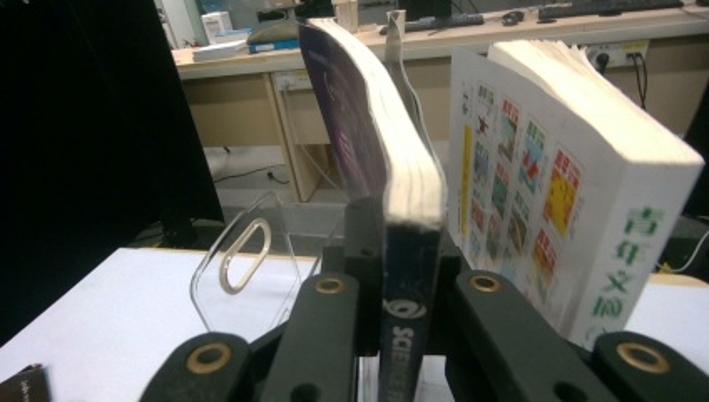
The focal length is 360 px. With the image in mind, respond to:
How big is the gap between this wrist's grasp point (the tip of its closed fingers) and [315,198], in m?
1.827

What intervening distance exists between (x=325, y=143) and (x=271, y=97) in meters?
0.310

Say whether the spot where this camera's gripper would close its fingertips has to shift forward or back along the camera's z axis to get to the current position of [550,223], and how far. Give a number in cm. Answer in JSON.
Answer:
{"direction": "forward", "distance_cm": 3.5}

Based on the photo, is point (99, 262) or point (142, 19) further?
point (99, 262)

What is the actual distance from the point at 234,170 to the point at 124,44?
118.6 cm

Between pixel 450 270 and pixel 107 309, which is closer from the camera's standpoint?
pixel 450 270

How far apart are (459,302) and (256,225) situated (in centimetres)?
29.4

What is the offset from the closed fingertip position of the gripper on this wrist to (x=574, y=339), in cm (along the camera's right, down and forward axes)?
(6.6, 4.0, 1.0)

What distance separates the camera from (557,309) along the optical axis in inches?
5.42

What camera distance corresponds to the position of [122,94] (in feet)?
4.298

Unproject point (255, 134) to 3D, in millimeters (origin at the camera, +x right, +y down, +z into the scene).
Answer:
(-479, -324, 1754)

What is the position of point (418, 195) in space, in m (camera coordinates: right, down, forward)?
(0.011, -0.001, 0.060)

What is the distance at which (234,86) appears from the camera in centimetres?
162.8

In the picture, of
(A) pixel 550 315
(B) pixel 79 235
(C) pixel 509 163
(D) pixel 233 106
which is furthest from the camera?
(D) pixel 233 106

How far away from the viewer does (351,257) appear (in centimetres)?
8.0

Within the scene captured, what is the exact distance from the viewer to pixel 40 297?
1.214 meters

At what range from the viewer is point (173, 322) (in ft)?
1.406

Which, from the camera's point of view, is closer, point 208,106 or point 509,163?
point 509,163

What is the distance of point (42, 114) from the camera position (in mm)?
1187

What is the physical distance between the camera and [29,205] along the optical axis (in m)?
1.168

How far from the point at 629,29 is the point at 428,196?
5.029 feet

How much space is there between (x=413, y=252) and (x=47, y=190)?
61.53 inches

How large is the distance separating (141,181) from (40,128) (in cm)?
39.0

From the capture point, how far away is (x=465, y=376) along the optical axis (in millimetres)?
72

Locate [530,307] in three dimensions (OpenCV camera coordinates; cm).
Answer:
(3.2, 1.9, 6.5)

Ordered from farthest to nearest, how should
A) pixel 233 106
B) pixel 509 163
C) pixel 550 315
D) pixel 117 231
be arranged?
pixel 233 106, pixel 117 231, pixel 509 163, pixel 550 315

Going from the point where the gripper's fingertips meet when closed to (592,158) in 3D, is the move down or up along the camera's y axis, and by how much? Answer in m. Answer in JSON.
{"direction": "up", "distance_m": 0.020}
